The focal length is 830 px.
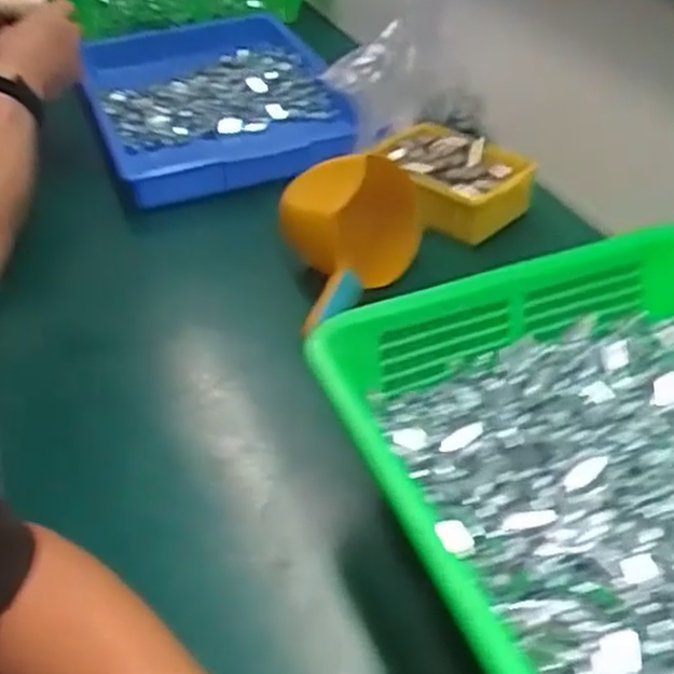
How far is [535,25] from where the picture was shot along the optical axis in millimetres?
909

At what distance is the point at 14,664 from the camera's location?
0.354 m

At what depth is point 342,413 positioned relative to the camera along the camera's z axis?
17.58 inches

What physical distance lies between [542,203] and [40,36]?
548 millimetres

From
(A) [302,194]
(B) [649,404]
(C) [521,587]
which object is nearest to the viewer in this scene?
(C) [521,587]

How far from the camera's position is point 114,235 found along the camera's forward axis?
767 mm

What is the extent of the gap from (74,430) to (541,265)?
352 millimetres

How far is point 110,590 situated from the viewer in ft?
1.295

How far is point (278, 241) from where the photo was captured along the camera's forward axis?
30.05 inches

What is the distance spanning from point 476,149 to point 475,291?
30.3cm

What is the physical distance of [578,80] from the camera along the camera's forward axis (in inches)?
37.33

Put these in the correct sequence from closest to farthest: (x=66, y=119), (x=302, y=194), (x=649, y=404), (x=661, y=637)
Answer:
(x=661, y=637) → (x=649, y=404) → (x=302, y=194) → (x=66, y=119)

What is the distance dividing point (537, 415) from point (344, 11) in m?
0.952

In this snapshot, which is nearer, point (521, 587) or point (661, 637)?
point (661, 637)

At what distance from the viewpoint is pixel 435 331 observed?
0.547 m

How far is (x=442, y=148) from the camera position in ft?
2.653

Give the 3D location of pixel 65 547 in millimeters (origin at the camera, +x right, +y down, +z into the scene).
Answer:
(-132, 103, 407)

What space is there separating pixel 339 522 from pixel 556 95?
2.131ft

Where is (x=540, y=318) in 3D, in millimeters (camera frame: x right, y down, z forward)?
(142, -13, 572)

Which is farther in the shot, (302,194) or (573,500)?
(302,194)

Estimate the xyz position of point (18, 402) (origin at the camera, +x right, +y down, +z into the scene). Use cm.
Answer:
(-23.7, 4.9, 62.3)

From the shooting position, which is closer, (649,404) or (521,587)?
(521,587)

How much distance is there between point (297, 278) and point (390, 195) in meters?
0.111
